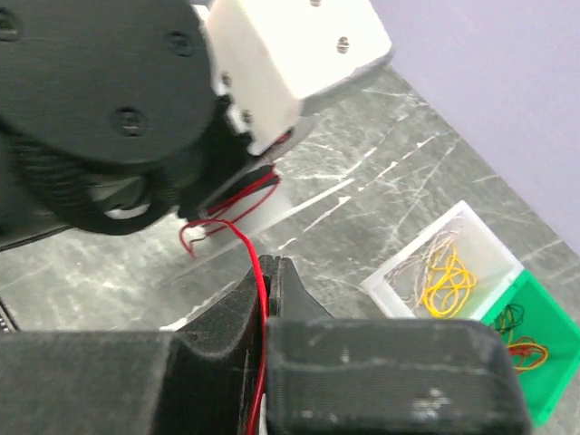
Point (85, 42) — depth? about 8.1 cm
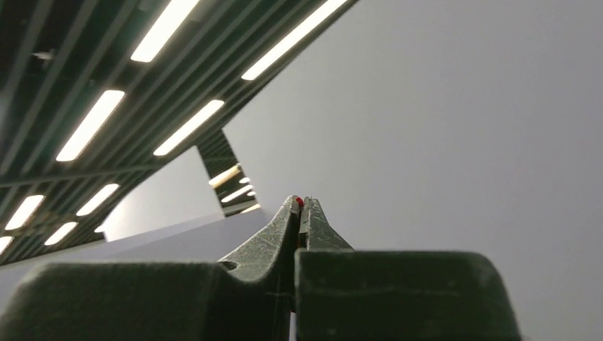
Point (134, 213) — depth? about 177.0 cm
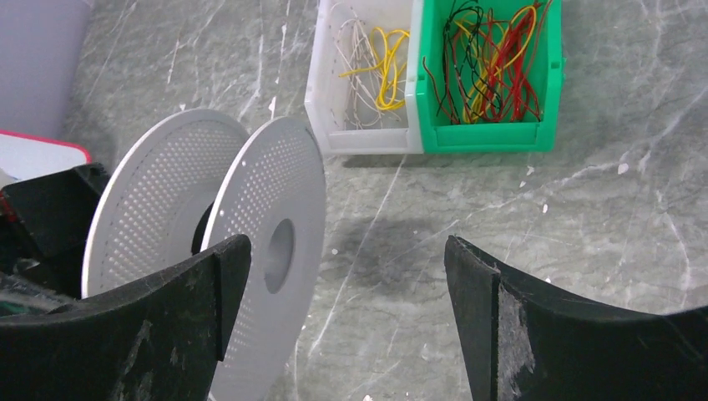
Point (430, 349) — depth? about 36.2 cm
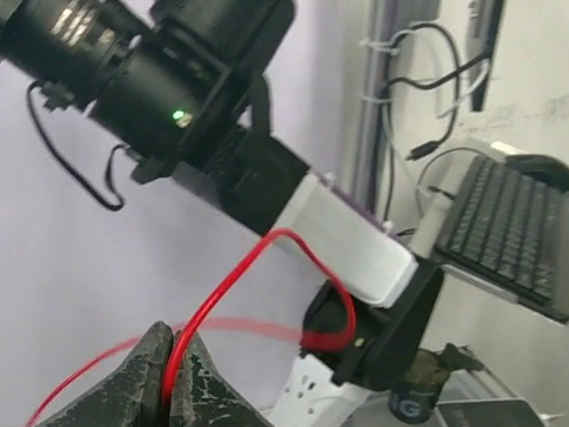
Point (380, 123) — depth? about 73.0 cm
